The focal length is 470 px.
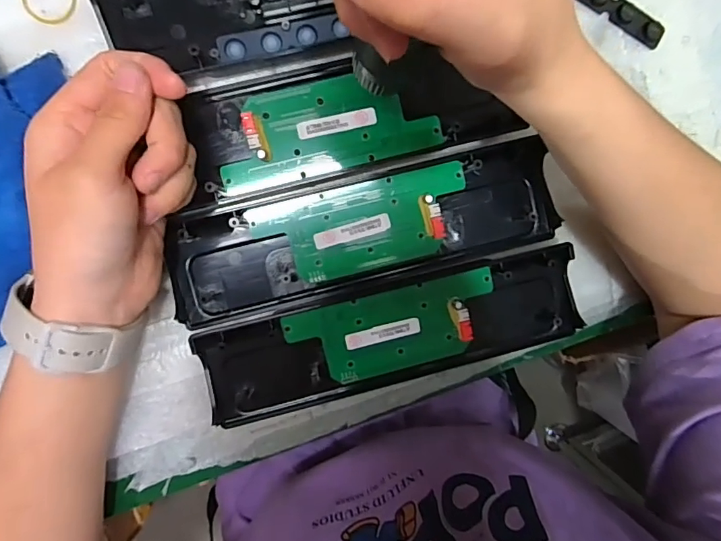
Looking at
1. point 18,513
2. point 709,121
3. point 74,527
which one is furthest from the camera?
point 709,121

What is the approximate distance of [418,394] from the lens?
0.33 m

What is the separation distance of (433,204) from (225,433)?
20.0 cm

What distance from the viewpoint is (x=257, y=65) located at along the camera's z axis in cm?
29.6

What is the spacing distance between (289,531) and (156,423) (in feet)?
0.36

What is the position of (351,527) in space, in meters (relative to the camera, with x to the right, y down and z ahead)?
(-0.005, 0.153, 0.284)

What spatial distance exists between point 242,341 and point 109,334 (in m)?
0.09

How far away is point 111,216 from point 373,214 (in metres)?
0.15

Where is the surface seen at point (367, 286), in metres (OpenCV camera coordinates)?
(0.005, 0.010, 0.305)

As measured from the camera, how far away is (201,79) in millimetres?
292

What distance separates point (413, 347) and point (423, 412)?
0.13 metres

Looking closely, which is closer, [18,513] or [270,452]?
[18,513]

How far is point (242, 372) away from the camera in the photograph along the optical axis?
310 mm

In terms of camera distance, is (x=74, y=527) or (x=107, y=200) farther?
(x=74, y=527)

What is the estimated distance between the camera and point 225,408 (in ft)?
1.00

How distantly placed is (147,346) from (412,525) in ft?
0.64

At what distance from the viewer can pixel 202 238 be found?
29.7cm

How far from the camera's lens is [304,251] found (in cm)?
30.0

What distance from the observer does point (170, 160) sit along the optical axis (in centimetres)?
22.6

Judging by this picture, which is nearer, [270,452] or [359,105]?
[359,105]

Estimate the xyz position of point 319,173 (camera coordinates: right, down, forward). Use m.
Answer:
(-0.025, -0.061, 0.296)

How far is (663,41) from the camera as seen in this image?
1.026ft

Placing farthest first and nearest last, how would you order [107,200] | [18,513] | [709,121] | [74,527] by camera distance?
[709,121] → [74,527] → [18,513] → [107,200]
